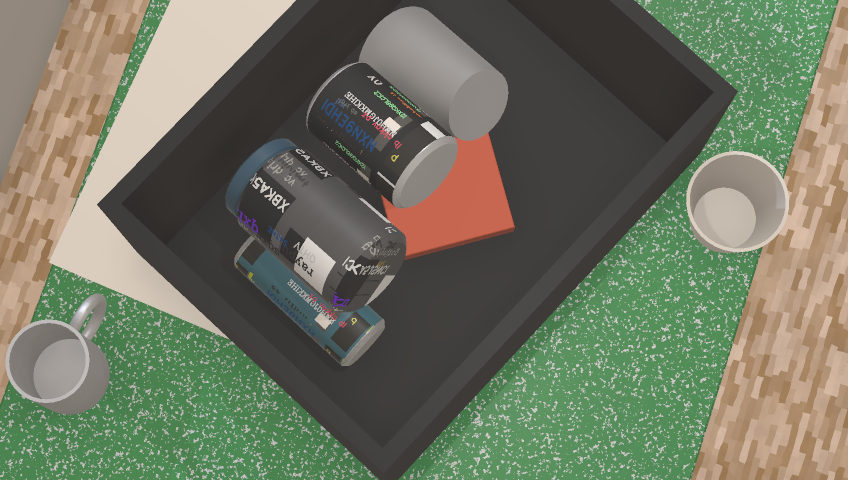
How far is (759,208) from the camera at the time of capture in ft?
5.700

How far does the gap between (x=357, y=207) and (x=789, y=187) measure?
1168mm

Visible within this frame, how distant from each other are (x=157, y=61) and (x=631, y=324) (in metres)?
0.478

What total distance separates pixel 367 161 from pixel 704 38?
35.6 centimetres

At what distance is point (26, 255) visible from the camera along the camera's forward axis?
8.676 ft

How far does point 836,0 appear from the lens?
1.787 m

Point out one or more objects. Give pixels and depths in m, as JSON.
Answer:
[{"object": "can", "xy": [381, 134], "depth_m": 1.609}, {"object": "mug", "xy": [61, 361], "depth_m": 1.728}]

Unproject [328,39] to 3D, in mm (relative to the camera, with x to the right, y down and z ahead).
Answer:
(-80, -167, 1674)

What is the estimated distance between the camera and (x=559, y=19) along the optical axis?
1706 mm

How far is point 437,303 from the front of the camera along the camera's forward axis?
1736mm

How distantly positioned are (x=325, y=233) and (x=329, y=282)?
0.129ft

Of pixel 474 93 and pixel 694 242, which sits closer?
pixel 474 93

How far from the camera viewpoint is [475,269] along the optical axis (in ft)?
5.713

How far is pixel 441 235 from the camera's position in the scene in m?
1.725

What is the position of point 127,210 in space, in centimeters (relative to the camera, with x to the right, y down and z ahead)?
(-22.6, -2.3, 153.0)

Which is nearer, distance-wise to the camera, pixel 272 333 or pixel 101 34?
pixel 272 333

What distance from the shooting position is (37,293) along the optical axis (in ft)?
8.647

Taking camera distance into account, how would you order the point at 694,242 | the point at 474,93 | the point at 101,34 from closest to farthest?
the point at 474,93 < the point at 694,242 < the point at 101,34
